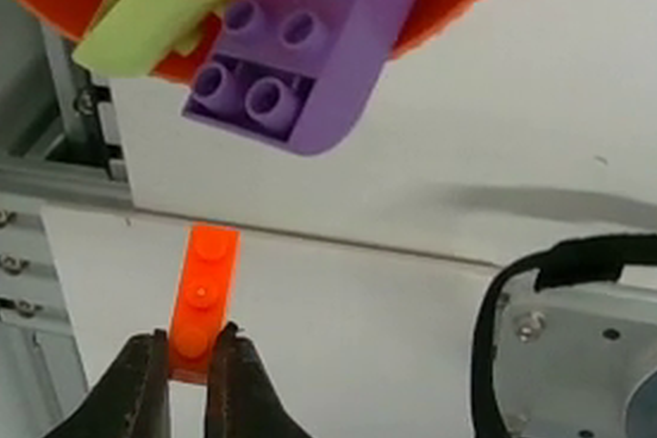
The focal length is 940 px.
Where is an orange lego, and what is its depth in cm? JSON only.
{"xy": [203, 303], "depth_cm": 14.2}
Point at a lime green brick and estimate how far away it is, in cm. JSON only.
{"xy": [148, 15], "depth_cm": 20.0}
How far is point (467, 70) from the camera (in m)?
0.304
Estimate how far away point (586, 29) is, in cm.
28.1
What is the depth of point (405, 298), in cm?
37.0
